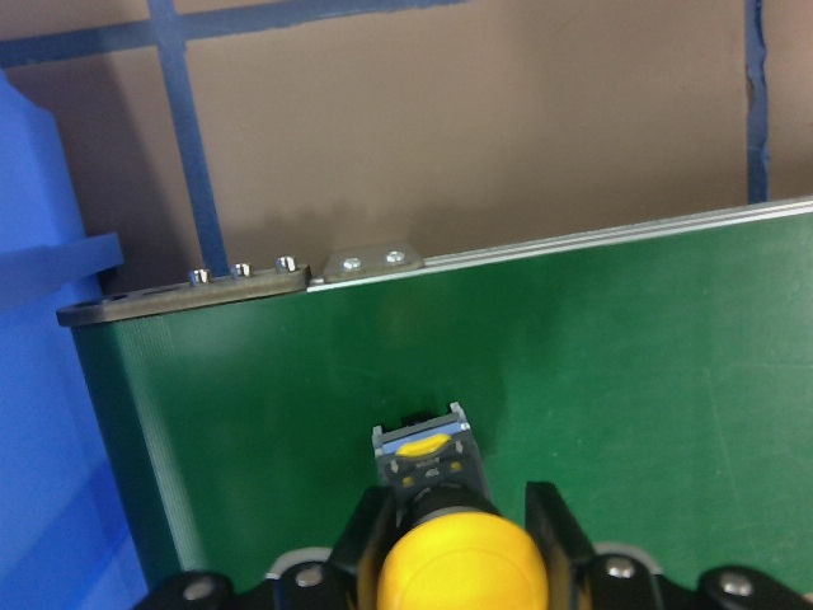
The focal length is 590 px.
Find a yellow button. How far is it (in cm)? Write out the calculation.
Location: (464, 559)
Edge pixels: (385, 561), (541, 561)
Size in the image = 541 - 385 = 156 px
Physical size: about 3.4 cm
Distance = focal length * physical size / size in the image = 590 * 3.4 / 156 = 12.9 cm
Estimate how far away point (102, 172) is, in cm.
24.2
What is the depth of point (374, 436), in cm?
19.5
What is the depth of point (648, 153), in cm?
25.9
